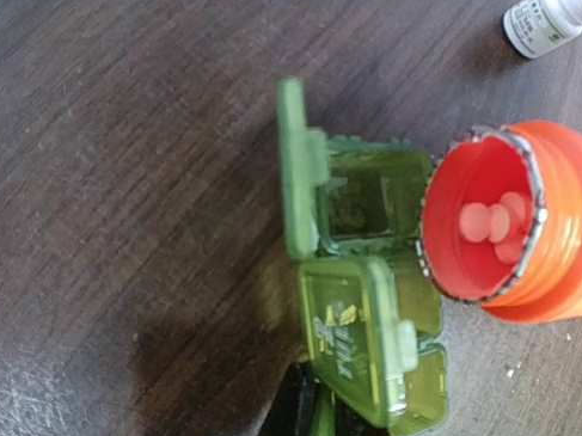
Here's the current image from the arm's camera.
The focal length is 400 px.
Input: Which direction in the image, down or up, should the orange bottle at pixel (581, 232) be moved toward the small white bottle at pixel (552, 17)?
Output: Up.
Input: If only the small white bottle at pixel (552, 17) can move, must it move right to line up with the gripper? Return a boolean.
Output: False
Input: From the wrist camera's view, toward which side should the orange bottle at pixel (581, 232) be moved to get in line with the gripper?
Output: Left.
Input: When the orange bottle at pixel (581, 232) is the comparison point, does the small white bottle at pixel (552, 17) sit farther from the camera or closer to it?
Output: Farther.
